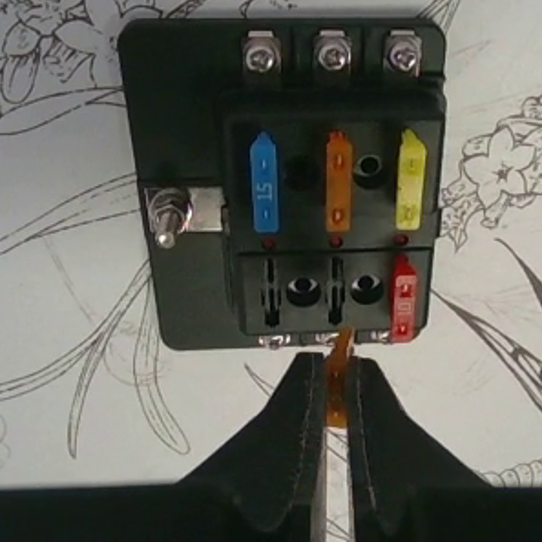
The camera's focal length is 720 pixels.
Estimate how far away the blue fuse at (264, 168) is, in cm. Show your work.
Actual size ≈ 2.0 cm
Edge pixels: (264, 132), (264, 232)
Size in pixels = 232 - 132 = 100 px
Depth = focal length · actual size / size in pixels = 720 · 2.0 / 100 = 14.4 cm
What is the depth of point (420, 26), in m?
0.15
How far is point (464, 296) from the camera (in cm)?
19.9
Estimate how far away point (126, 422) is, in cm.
21.2
